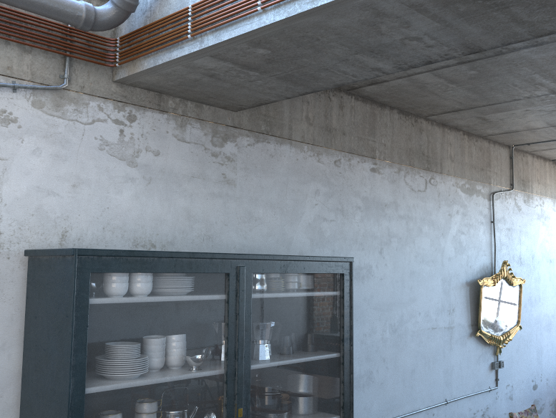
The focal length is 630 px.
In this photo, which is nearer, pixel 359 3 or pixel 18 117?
pixel 359 3

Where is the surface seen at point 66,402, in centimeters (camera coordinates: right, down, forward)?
(-107, 98, 325)

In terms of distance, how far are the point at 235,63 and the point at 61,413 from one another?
2165 mm

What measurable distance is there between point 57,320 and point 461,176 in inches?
214

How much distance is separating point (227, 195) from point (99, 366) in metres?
1.84

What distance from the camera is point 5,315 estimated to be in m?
3.65

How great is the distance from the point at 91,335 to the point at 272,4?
1960mm

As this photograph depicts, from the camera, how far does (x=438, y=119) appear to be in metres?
7.13

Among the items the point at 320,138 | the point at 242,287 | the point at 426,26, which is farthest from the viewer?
the point at 320,138

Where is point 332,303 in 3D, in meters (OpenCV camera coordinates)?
(0.41, 0.72, 4.83)

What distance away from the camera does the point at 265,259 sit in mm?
4301

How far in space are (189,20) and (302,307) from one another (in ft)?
7.02

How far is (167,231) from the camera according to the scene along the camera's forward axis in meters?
4.47

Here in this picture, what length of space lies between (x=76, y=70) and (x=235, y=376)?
7.20ft

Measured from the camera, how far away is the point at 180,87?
14.3ft

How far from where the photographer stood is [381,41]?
342 cm

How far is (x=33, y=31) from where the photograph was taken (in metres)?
3.85

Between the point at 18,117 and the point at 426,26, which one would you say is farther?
the point at 18,117

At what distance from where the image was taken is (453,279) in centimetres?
727

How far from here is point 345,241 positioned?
19.4 feet

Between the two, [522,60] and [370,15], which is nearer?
[370,15]

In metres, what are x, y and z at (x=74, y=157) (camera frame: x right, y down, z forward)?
(-1.28, -0.32, 4.00)

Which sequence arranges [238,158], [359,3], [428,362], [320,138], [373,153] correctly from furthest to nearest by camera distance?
[428,362] → [373,153] → [320,138] → [238,158] → [359,3]
